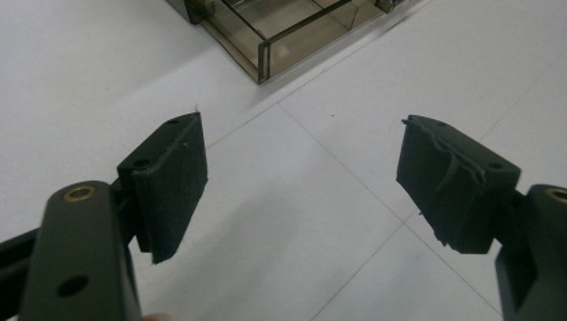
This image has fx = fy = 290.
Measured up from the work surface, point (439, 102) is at 0.00 metres.
